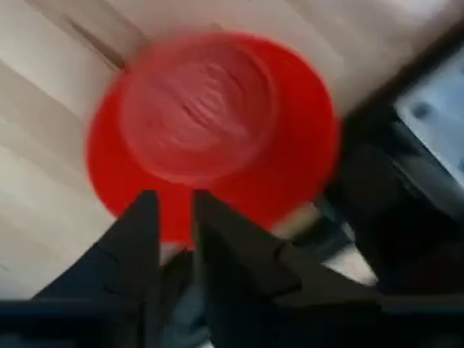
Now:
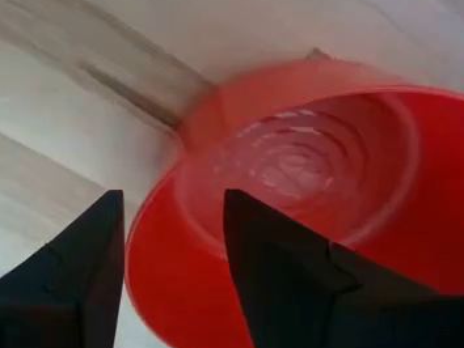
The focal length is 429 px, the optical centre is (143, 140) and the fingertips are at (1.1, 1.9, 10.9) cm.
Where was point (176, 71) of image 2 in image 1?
[127, 29]
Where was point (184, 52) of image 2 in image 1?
[133, 17]
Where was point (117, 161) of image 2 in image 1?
[83, 92]
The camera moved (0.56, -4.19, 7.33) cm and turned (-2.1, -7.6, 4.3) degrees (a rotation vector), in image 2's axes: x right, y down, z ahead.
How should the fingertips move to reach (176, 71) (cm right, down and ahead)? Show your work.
Same point in image 1: (127, 29)
Lens distortion: small
With the camera's turn undone = (127, 29) rotated by (2.1, 7.6, -4.3) degrees = (175, 11)
Disparity in y = 11 - 71 = -60 px
Pixels from centre = 11 - 140 = -129 px
Depth = (focal length * move down - pixels from centre * move ahead) / disparity = (429 * (-4.19) - (-129) * 7.33) / (-60) = (-1797.51 - (-945.57)) / (-60) = -851.94 / (-60) = 14.2 cm
Right of the camera = (x - centre x) * depth / focal length = (176 - 143) * 14.2 / 429 = 1.1 cm
Down from the camera = (y - centre y) * depth / focal length = (71 - 140) * 14.2 / 429 = -2.3 cm
From the fingertips = (right, down, depth) - fingertips = (1.1, -2.3, 14.2) - (1.1, 1.9, 10.9) = (0.0, -4.2, 3.3) cm
Is that point where the fingertips would close? no
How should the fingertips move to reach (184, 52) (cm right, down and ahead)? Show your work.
Same point in image 1: (133, 17)
Lens distortion: small
With the camera's turn undone = (133, 17) rotated by (2.1, 7.6, -4.3) degrees = (180, -2)
Disparity in y = -2 - 52 = -54 px
Pixels from centre = -2 - 140 = -142 px
Depth = (focal length * move down - pixels from centre * move ahead) / disparity = (429 * (-4.19) - (-142) * 7.33) / (-54) = (-1797.51 - (-1040.86)) / (-54) = -756.65 / (-54) = 14.0 cm
Right of the camera = (x - centre x) * depth / focal length = (184 - 143) * 14.0 / 429 = 1.3 cm
Down from the camera = (y - centre y) * depth / focal length = (52 - 140) * 14.0 / 429 = -2.9 cm
From the fingertips = (right, down, depth) - fingertips = (1.3, -2.9, 14.0) - (1.1, 1.9, 10.9) = (0.2, -4.8, 3.1) cm
Is that point where the fingertips would close? no
